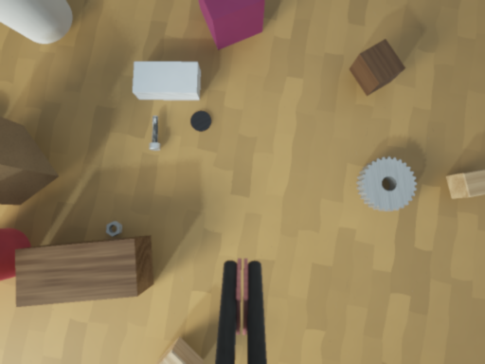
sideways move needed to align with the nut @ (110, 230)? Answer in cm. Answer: left by 13.3
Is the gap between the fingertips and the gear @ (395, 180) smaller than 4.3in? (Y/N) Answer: N
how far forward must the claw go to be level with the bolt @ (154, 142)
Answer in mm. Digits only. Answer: 207
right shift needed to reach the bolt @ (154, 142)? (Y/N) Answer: N
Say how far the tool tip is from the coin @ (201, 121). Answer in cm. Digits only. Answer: 23.4
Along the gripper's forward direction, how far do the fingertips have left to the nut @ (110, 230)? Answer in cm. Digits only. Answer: 16.1
